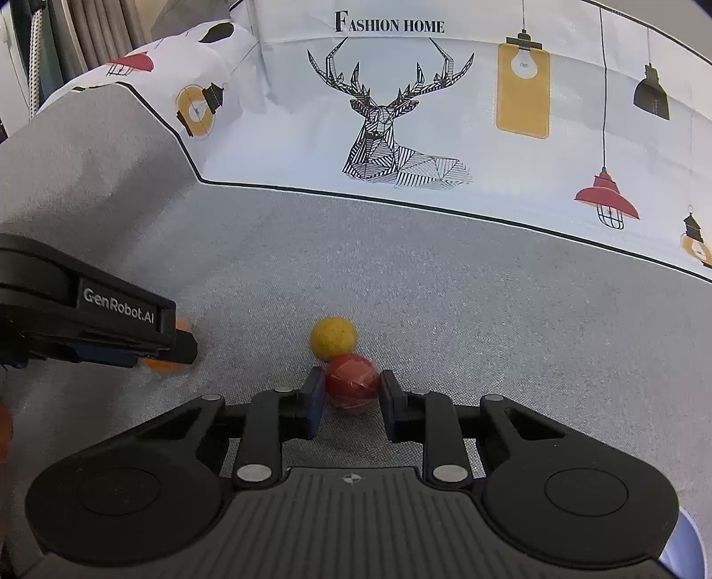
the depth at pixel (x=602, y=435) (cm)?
14.3 centimeters.
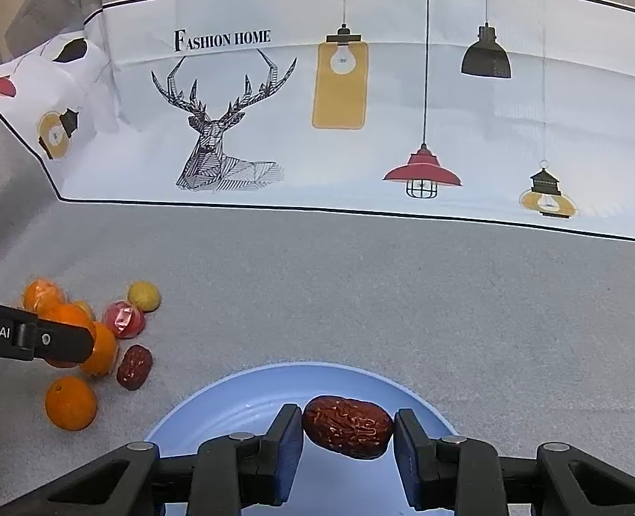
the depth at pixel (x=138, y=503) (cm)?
6.8 centimeters.
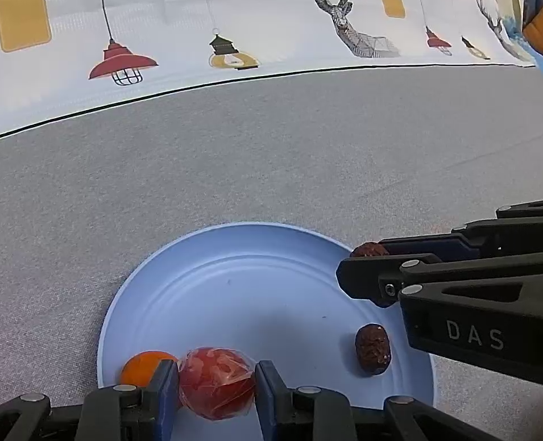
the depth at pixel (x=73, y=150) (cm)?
34.4 centimeters.
